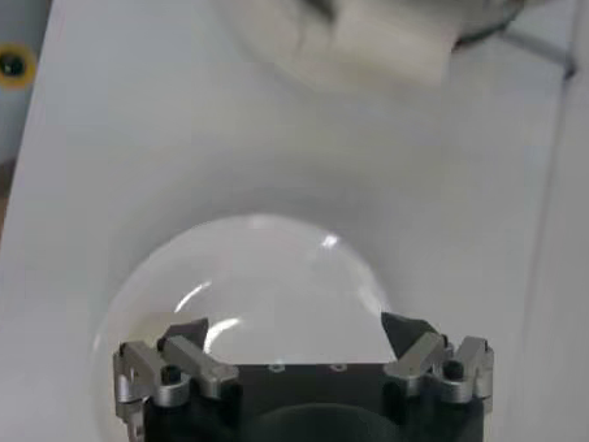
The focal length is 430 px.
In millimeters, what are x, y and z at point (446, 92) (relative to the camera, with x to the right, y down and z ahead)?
(178, -150, 510)

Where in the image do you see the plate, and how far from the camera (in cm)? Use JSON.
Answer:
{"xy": [248, 265], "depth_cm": 43.6}

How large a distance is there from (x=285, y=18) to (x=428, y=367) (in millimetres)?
283

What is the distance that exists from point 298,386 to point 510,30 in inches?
21.65

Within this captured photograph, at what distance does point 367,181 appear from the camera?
18.92 inches

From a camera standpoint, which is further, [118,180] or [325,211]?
[325,211]

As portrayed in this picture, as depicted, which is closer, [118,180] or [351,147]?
[118,180]

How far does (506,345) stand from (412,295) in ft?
0.484

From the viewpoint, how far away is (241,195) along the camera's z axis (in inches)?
17.34

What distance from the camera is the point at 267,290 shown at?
1.456ft

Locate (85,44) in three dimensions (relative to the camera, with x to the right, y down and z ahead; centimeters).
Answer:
(-20.0, -16.8, 39.9)

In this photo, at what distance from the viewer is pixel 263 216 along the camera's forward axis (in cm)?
43.9

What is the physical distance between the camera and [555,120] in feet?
1.824

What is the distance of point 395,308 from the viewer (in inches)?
19.32

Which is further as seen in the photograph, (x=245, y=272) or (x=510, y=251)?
(x=510, y=251)

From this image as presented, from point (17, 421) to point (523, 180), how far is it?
61.1cm

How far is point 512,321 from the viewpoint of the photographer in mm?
537

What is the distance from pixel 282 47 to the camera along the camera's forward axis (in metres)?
0.390
